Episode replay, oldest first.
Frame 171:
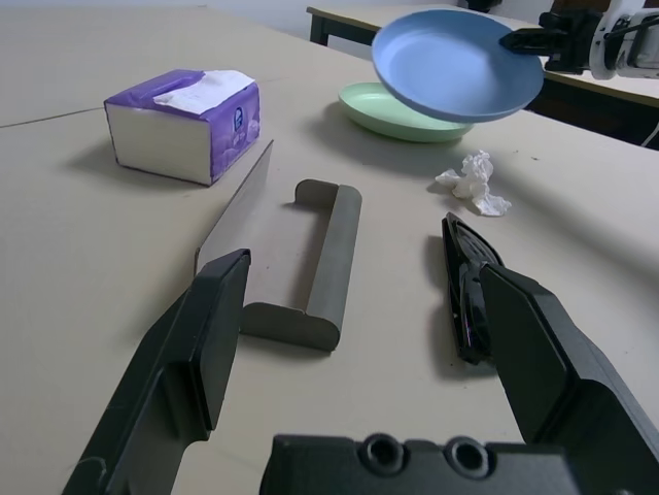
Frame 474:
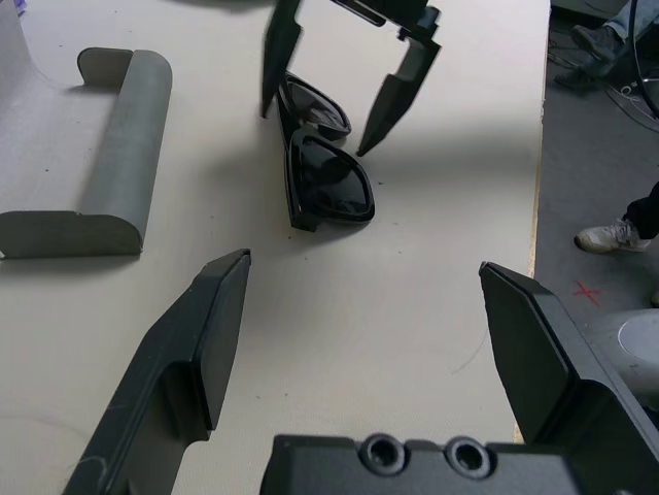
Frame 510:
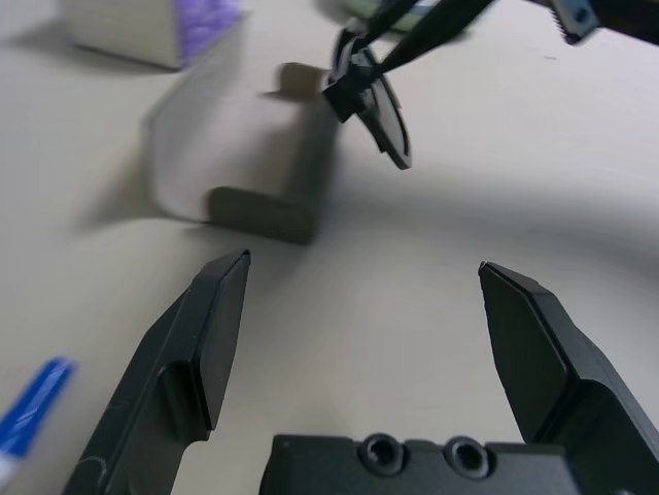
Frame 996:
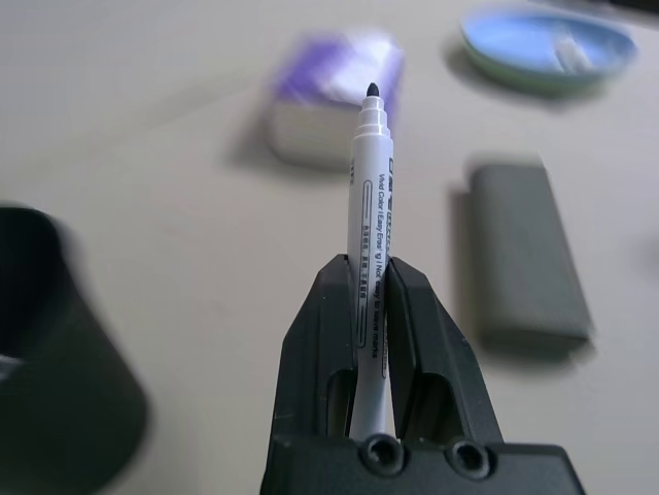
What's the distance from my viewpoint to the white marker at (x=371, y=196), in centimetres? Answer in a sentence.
I'd estimate 11.6 cm.
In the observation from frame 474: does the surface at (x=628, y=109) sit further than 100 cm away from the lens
yep
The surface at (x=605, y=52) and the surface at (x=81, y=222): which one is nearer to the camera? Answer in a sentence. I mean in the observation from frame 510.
It's the surface at (x=81, y=222).
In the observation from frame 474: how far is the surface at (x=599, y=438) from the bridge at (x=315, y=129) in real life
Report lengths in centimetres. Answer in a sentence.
My estimate is 23.0 cm.
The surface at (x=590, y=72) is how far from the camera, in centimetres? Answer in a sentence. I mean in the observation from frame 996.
The camera is 41.2 cm from the surface at (x=590, y=72).
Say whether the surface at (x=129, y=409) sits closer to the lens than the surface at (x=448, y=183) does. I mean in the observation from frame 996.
yep
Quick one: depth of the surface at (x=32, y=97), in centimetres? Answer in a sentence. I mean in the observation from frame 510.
It's about 27.5 cm away.
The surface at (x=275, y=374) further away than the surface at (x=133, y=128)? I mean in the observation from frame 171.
nope
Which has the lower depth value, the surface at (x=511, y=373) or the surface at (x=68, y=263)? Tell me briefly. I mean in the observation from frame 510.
the surface at (x=511, y=373)
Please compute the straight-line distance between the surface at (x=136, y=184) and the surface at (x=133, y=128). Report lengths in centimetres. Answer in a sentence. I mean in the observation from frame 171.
My estimate is 4.8 cm.
